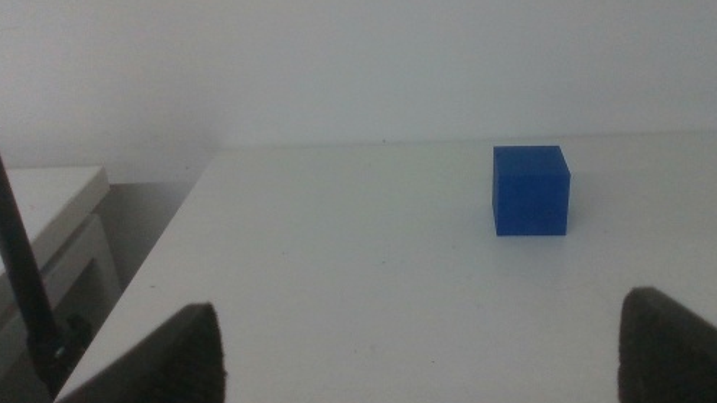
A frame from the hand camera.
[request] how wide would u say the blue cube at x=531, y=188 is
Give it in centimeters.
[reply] 5.3
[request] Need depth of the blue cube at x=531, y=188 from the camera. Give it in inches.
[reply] 18.3
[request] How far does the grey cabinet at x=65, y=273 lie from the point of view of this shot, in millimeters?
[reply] 581
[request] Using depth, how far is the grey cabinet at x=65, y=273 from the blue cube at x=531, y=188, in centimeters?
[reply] 41.6
